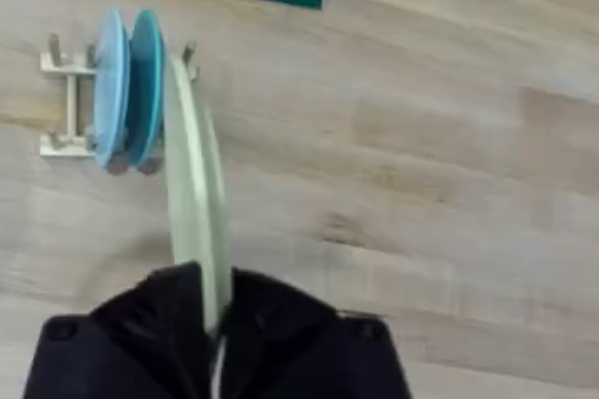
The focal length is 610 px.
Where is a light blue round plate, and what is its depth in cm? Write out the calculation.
Pixel: (113, 49)
Endpoints: (106, 165), (117, 11)
Size in the image = √((117 - 106)² + (165 - 11)²) = 154 px
True size ≈ 10.5 cm
Depth = focal length · true size / size in the image = 610 · 10.5 / 154 = 41.6 cm
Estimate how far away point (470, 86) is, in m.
0.576
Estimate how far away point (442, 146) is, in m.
0.566
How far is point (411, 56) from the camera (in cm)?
56.7
